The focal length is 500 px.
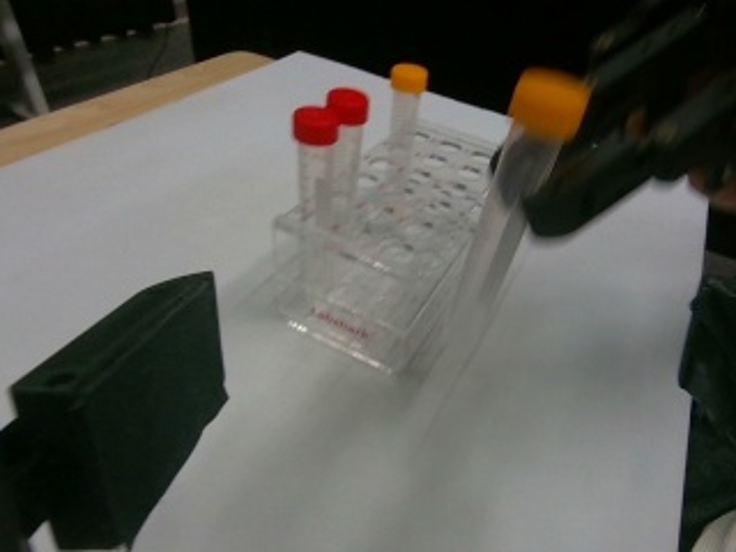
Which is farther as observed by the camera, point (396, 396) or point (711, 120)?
point (396, 396)

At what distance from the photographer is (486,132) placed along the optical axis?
0.513m

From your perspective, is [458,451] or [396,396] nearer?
[458,451]

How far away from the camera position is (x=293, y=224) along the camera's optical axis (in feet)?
0.831

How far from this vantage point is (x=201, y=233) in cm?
35.7

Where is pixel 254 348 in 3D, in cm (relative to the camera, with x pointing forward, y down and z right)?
(28.6, 4.1, -6.3)

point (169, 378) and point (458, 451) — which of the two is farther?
point (458, 451)

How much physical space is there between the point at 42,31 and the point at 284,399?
2340 mm

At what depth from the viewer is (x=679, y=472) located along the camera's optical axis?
0.238 metres

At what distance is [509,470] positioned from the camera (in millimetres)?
238

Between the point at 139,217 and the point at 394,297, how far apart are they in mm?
216

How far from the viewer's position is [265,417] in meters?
0.253

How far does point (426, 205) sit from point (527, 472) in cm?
14.9

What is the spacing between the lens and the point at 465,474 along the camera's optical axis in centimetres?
23.5

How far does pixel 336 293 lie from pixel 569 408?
141mm

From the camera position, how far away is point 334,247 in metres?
0.245

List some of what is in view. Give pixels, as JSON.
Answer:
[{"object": "clear plastic rack", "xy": [378, 277]}]

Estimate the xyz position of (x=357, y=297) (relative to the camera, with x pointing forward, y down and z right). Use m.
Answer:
(0.265, 0.012, -0.005)
